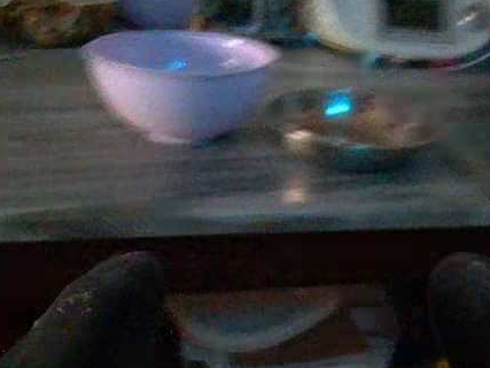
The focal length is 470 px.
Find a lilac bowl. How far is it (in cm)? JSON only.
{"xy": [181, 85], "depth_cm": 30.2}
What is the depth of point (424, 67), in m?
0.643
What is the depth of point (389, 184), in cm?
34.1
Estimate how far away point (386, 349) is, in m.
0.779
